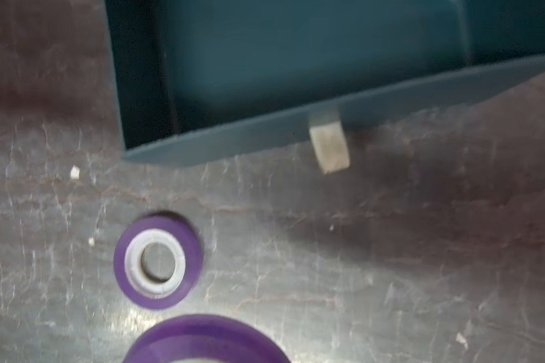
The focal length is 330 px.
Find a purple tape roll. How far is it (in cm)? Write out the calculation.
Location: (161, 229)
Opposite edges: (113, 262), (201, 262)
Size in pixels = 201 − 113 = 88 px
True size ≈ 5.6 cm
Distance = focal length × true size / size in pixels = 330 × 5.6 / 88 = 21.0 cm
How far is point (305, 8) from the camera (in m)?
0.196
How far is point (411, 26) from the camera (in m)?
0.190
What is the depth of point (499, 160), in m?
0.189
